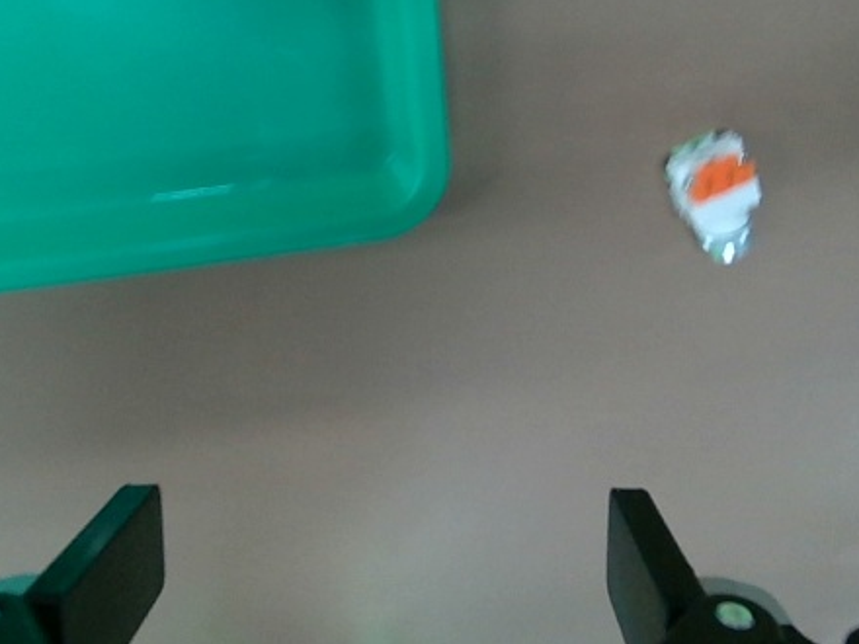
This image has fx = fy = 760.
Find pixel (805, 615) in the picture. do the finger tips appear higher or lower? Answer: Higher.
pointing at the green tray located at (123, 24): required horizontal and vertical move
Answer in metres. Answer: Left 0.126 m and up 0.132 m.
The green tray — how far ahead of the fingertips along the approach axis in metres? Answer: 0.177 m.
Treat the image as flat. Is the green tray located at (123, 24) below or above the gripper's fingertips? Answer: Above.
